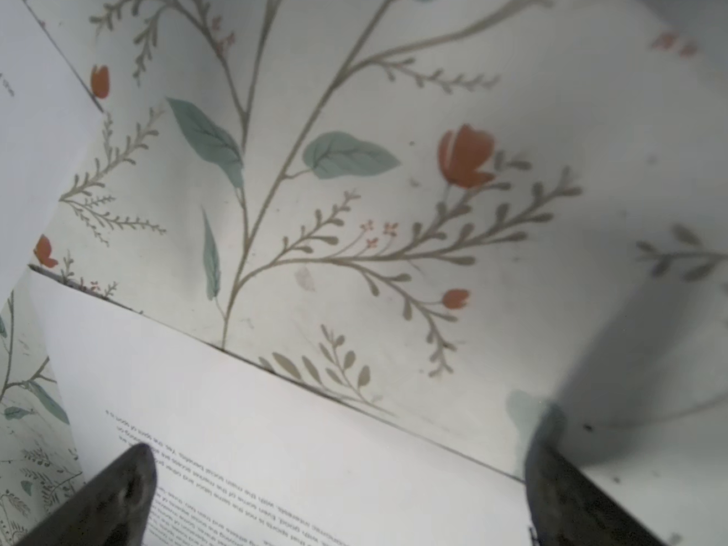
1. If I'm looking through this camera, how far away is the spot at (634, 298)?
Around 7.6cm.
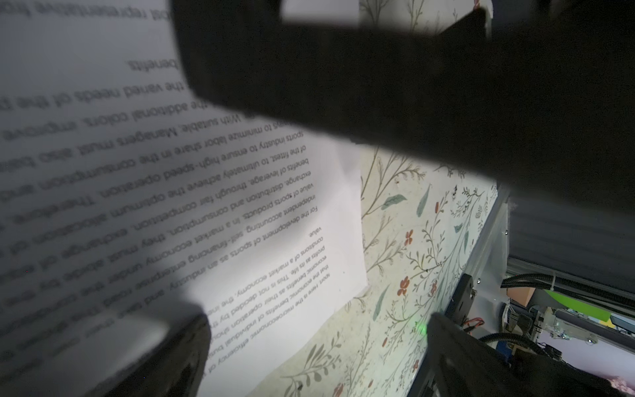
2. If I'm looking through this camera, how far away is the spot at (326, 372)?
Around 15.9cm.
